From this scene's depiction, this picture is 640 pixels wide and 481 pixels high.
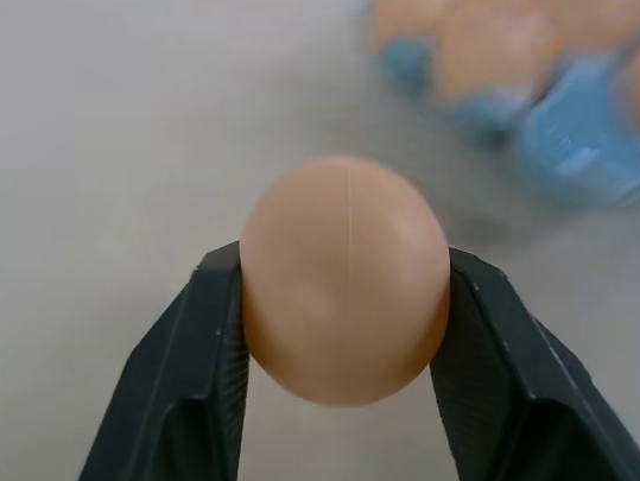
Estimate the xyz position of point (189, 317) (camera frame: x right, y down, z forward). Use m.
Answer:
(-0.019, 0.011, 0.068)

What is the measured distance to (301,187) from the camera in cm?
8.1

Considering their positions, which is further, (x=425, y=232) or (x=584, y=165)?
(x=584, y=165)

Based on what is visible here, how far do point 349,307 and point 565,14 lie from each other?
0.176m

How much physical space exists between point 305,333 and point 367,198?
0.024 meters

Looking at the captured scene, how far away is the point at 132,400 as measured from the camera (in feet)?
0.198

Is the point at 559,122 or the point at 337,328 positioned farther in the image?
the point at 559,122

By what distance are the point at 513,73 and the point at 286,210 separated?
0.411 ft

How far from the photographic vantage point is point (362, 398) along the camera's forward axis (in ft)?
0.255

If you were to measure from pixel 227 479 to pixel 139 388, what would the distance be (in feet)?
0.062

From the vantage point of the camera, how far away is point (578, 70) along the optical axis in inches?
6.65

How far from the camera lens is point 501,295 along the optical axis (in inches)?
2.90

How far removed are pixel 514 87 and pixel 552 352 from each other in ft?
0.416

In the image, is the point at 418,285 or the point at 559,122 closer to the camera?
the point at 418,285

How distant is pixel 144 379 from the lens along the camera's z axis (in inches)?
2.46

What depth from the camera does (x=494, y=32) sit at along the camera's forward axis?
163mm

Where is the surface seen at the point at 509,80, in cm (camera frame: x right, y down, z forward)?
(6.7, -5.6, 16.4)

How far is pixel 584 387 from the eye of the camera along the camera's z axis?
64 millimetres

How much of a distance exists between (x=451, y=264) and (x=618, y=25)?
0.164 metres

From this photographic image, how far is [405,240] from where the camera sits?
7.5 cm

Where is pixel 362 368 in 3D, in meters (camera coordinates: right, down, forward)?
(0.007, 0.020, 0.075)
